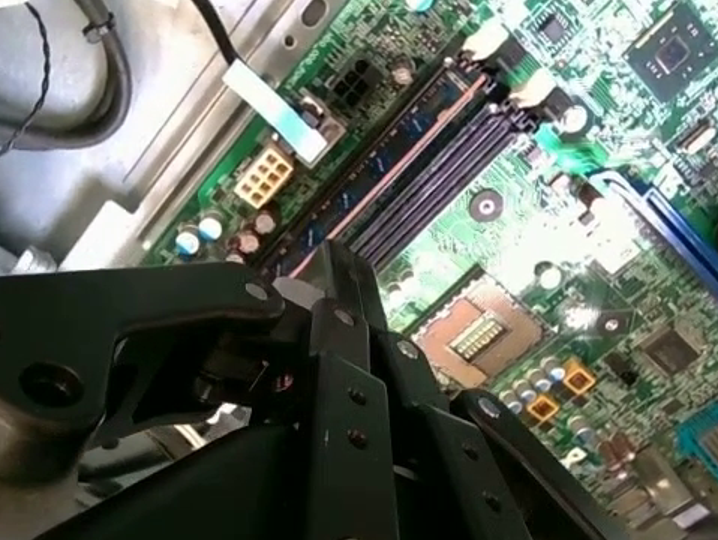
I need to know if pixel <270, 323> is closer than 0.2 m to the camera. Answer: Yes.
Is the thin dark blue-green ram stick at <361, 173> at less than 0.24 m from the camera? Answer: Yes.
What's the depth of pixel <14, 227> in this frame (m)? Answer: About 0.214 m.
Please tell me the depth of pixel <439, 311> as seen from the camera. I need it in m. Answer: About 0.227 m.
Which is further off, pixel <555, 66> or pixel <547, 429>? Answer: Pixel <547, 429>.
For my depth test, please say which of pixel <261, 401> and pixel <360, 107> is the farther object. Answer: Pixel <360, 107>.
